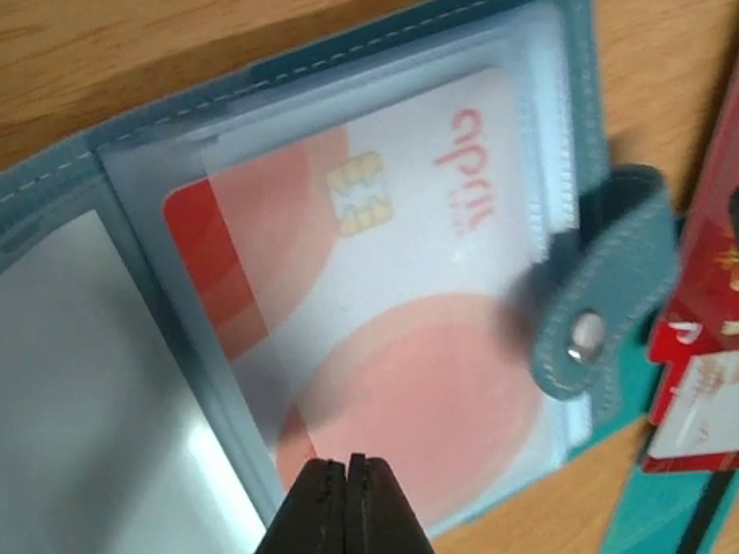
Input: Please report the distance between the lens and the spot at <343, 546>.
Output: approx. 6.9 centimetres
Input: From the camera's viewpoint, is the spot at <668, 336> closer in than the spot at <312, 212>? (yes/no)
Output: no
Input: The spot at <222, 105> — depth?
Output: approx. 8.6 centimetres
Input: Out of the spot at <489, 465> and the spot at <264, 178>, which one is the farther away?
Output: the spot at <489, 465>
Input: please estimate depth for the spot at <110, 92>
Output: approx. 8.5 centimetres
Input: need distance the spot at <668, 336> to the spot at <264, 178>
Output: approx. 10.8 centimetres
